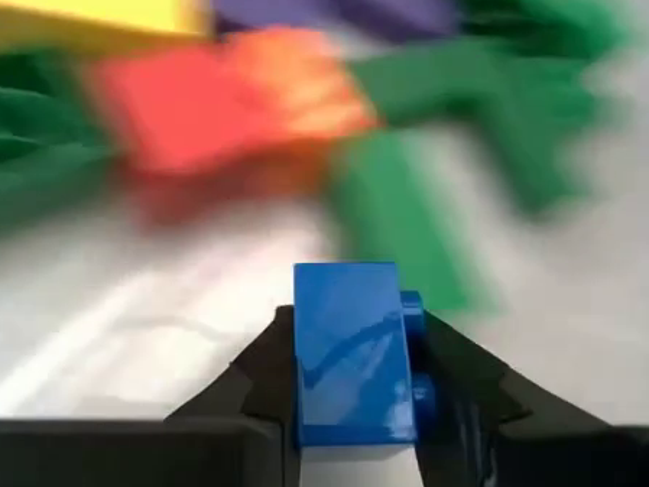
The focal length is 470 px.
### distance camera the surface at (363,208)
I need it in centimetres. Round it. Just the number.
13

### distance camera the surface at (597,10)
I need it in centimetres. Round it. Just the number.
20

### distance camera the surface at (320,153)
I need it in centimetres. Round it. Just the number.
12

